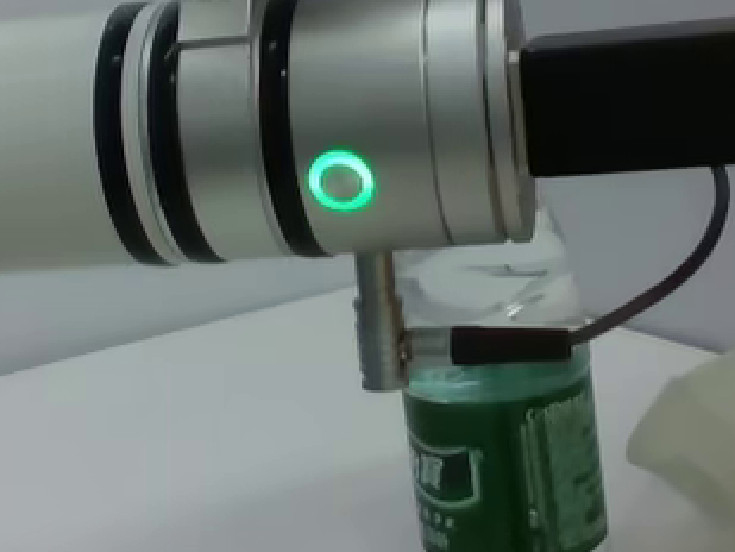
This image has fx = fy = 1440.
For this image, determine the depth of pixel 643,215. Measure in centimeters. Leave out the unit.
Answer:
74.6
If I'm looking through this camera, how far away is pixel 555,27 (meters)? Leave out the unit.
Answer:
0.771
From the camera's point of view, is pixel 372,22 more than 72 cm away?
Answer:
No.
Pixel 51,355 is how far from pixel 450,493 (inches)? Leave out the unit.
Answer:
18.6
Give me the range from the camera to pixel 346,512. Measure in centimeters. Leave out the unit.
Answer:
58.2
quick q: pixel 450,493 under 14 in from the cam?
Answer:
No.
